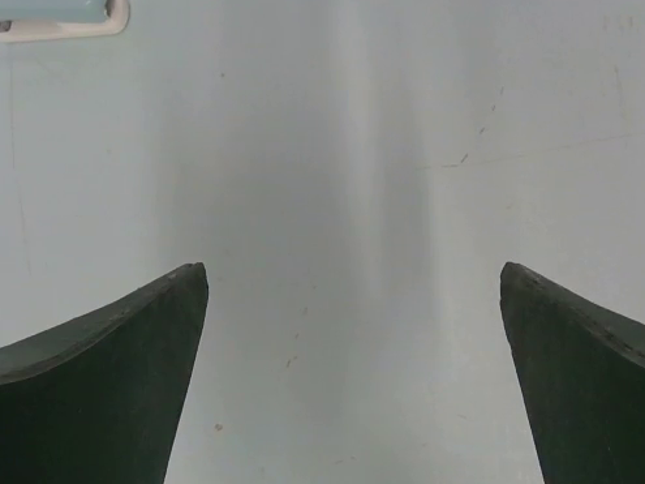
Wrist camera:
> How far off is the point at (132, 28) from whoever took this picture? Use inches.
Somewhere near 13.6 inches.
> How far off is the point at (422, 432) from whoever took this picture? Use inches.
Somewhere near 11.2 inches.
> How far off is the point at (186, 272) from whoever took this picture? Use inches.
Somewhere near 5.5 inches.
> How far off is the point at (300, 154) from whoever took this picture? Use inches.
Somewhere near 12.3 inches.
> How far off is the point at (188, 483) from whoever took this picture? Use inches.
Somewhere near 12.3 inches.
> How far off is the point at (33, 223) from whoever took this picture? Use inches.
Somewhere near 13.7 inches.
